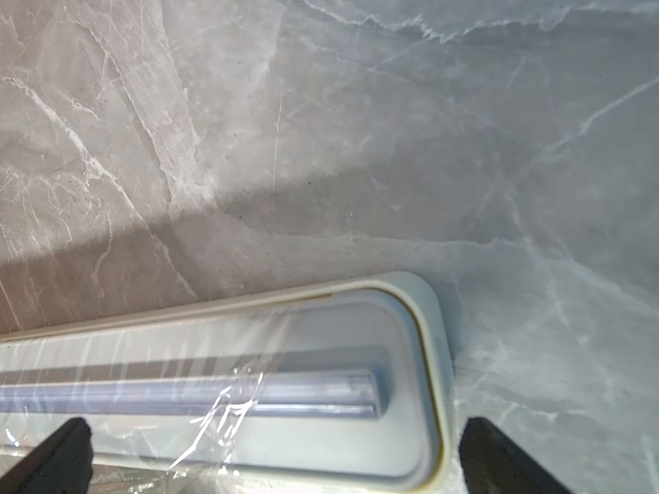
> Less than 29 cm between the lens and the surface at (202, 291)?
Yes
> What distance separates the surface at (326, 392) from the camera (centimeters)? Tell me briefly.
The surface at (326, 392) sits 10.9 cm from the camera.
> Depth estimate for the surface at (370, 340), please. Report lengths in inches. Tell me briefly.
The estimated depth of the surface at (370, 340) from the camera is 4.2 in.
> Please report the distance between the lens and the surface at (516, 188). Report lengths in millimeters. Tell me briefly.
Measured from the camera, the surface at (516, 188) is 153 mm away.
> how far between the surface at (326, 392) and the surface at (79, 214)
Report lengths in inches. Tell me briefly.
Measured in 3D, the distance from the surface at (326, 392) to the surface at (79, 214) is 8.5 in.
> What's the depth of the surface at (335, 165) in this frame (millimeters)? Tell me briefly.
The z-distance from the camera to the surface at (335, 165) is 176 mm.
